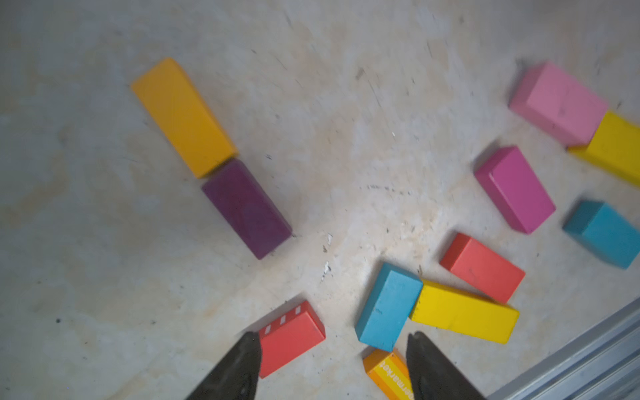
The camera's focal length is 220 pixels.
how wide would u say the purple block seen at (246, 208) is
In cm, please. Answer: 3.0 cm
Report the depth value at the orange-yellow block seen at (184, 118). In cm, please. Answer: 13.2 cm
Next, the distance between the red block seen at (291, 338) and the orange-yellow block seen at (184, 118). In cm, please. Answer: 15.4 cm
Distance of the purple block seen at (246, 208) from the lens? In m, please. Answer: 0.146 m
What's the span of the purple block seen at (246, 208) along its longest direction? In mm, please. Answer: 60 mm
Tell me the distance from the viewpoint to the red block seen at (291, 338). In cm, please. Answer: 16.5 cm
